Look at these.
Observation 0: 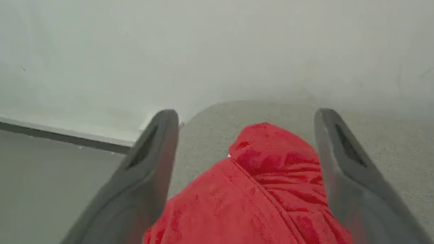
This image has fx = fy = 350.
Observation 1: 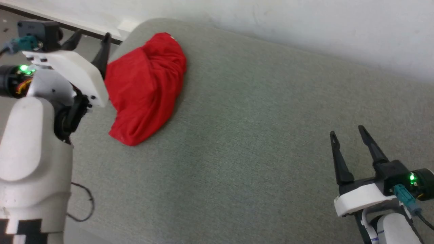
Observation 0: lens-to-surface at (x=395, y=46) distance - 19 in
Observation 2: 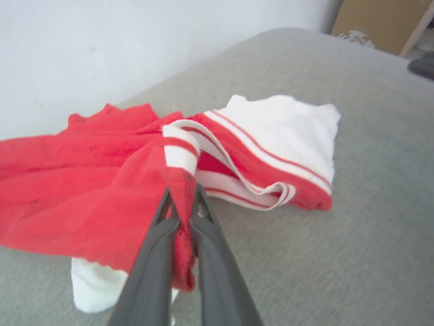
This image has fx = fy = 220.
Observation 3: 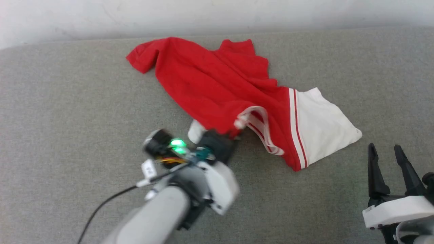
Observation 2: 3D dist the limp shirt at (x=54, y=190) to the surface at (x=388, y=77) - 19 in
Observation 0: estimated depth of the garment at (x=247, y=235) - 12 in
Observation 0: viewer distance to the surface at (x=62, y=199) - 37 in
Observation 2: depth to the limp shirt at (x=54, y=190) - 7 in
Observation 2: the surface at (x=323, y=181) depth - 8 in
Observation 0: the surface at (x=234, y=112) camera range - 21 in
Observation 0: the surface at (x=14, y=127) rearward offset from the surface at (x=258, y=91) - 20 in
